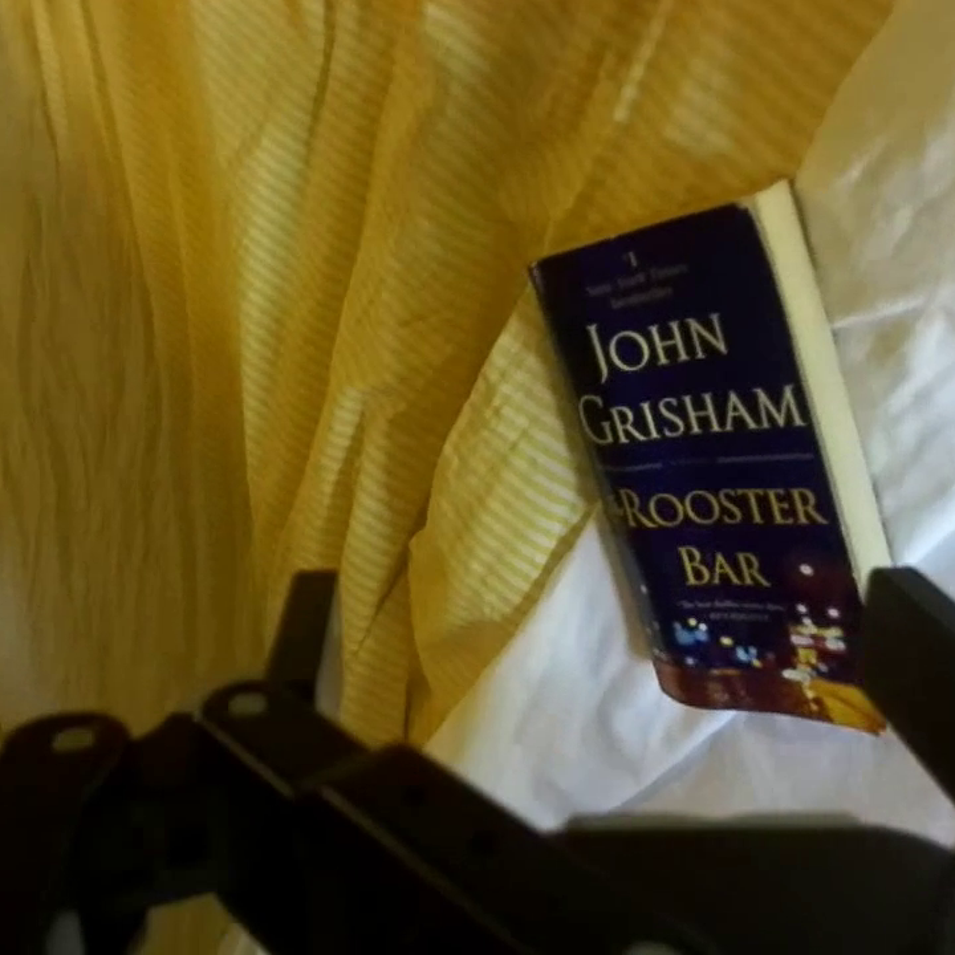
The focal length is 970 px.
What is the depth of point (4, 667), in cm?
133.1
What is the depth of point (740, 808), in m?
0.427
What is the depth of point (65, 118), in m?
0.904
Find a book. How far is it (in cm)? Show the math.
Pixel: (681, 303)
Endpoints: (658, 225), (809, 718)
Apparent size = sqrt((809 - 658)**2 + (718 - 225)**2) = 516 px
Actual size ~ 18.9 cm
Depth = focal length * actual size / apparent size = 970 * 18.9 / 516 = 35.5 cm
